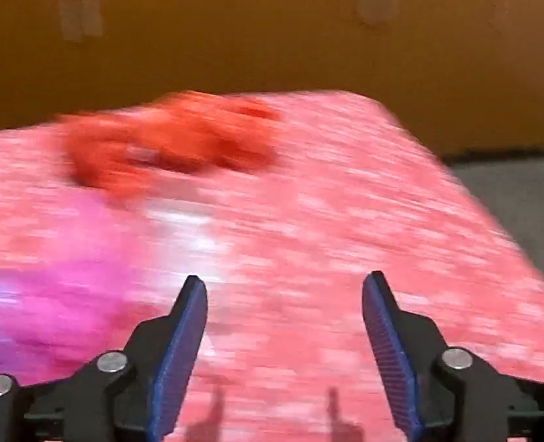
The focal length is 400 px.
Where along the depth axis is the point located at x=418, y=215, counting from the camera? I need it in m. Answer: 0.299 m
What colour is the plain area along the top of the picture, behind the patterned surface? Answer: It is brown.
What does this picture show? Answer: A blurry view past two dark gripper fingers shows a red and white patterned surface with orange-red, bright pink-purple and whitish items on its left side, and a brown area behind it.
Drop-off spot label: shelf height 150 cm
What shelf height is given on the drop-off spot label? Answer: The shelf height given is 150 cm.
